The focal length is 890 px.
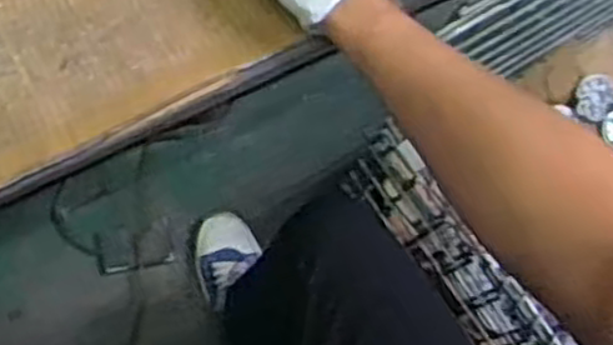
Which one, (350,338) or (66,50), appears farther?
(350,338)

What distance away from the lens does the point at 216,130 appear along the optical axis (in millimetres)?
1323

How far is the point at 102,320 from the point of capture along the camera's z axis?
1287 mm

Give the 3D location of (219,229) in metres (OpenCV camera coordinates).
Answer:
(-0.129, 0.083, 1.297)

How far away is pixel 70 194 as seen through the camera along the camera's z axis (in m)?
1.28

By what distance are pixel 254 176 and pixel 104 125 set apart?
0.80 m

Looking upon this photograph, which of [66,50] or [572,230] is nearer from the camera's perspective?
[572,230]

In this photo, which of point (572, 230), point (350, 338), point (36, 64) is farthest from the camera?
point (350, 338)

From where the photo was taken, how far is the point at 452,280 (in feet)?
3.55

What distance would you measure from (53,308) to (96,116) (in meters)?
0.80

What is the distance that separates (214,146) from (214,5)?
74.0 centimetres

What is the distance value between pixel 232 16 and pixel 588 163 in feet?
0.79

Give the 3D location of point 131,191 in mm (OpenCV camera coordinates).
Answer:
(-259, 29, 1296)

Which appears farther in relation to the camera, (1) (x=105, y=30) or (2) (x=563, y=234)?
(1) (x=105, y=30)

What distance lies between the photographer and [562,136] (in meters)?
0.50

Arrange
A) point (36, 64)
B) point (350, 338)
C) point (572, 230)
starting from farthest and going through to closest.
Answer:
point (350, 338) > point (36, 64) > point (572, 230)

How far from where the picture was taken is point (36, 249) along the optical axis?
1273 mm

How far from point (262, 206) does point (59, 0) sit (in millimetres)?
784

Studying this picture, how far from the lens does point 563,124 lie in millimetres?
503

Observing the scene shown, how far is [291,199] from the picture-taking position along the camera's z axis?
1.35 meters

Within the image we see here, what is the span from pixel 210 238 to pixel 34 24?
0.75m

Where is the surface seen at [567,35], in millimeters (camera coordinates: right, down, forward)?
(345, -184, 1216)

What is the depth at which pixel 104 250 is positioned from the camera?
128.9 centimetres
